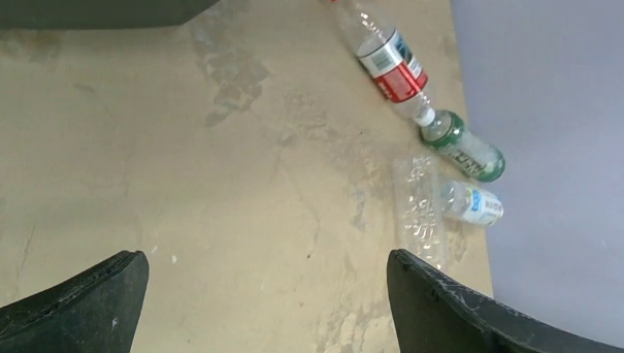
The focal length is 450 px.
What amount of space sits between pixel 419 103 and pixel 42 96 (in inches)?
19.34

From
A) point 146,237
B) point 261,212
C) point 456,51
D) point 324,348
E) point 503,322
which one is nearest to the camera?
point 503,322

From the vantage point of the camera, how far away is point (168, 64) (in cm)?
44.1

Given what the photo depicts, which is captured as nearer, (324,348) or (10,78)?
(10,78)

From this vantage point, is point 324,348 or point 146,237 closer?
point 146,237

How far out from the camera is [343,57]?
0.634 meters

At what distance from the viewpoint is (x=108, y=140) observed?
0.387m

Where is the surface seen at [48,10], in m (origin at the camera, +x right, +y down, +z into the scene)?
(-0.194, -0.122, 0.316)

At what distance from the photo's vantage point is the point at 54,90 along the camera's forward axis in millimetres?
362

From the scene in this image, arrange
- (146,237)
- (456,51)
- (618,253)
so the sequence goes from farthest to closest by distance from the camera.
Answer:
(456,51) > (618,253) > (146,237)

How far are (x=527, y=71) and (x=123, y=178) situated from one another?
28.94 inches

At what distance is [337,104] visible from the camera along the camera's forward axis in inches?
24.00

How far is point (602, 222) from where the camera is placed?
74.7 cm

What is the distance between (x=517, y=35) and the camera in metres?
0.841

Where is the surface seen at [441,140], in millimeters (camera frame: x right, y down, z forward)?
(200, -55, 703)

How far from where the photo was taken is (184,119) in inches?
17.47

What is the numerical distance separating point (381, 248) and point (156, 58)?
383 mm

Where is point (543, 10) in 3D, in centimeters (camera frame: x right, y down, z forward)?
(40.7, -29.2, 80.8)

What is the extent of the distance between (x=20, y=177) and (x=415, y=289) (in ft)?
1.107

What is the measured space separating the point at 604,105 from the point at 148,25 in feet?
2.330

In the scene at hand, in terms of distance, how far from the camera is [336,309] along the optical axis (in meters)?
0.549

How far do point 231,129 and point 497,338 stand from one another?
0.430 m

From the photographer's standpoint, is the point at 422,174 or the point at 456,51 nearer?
the point at 422,174
